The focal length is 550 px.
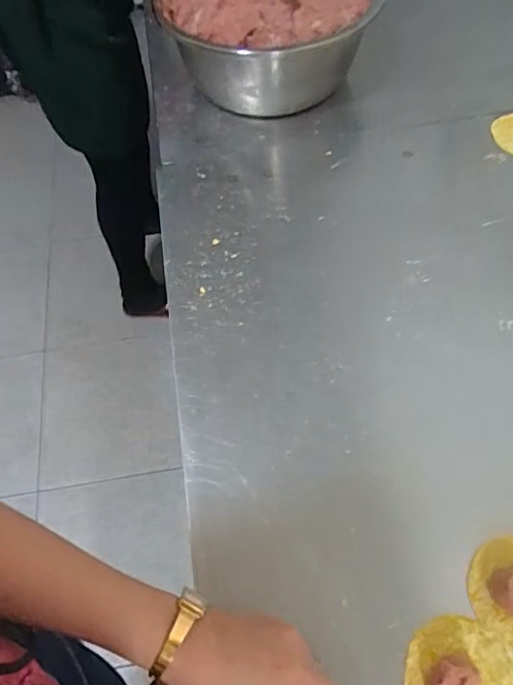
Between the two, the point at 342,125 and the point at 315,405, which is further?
the point at 342,125

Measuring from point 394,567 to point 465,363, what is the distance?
20.3 centimetres

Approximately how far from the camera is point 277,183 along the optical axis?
2.207ft

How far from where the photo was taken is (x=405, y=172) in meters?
0.666

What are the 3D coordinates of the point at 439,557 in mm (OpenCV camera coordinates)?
(148, 174, 449)

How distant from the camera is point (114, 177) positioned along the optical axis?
1420 mm

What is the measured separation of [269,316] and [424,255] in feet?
0.603

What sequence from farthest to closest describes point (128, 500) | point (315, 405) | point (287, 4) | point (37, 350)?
point (37, 350), point (128, 500), point (287, 4), point (315, 405)

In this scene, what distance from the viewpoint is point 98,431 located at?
1380mm

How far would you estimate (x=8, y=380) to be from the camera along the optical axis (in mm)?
1467

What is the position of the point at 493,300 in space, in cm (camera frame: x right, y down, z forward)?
(24.5, -4.3, 57.6)

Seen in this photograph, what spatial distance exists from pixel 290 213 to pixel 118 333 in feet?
3.088

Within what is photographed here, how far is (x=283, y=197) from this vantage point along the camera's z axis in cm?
66.2

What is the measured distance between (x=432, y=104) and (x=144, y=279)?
0.993 metres

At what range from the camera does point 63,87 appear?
1.230 meters

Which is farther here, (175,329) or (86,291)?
(86,291)

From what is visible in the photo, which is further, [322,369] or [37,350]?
[37,350]

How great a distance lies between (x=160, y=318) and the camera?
4.924 ft

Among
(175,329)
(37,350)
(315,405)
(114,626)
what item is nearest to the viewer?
(114,626)

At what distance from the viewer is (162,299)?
151.2cm

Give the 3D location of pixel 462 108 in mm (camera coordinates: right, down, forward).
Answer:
(265, -301, 719)

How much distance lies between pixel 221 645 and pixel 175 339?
29.5 cm

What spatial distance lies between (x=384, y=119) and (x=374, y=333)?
32.0 centimetres
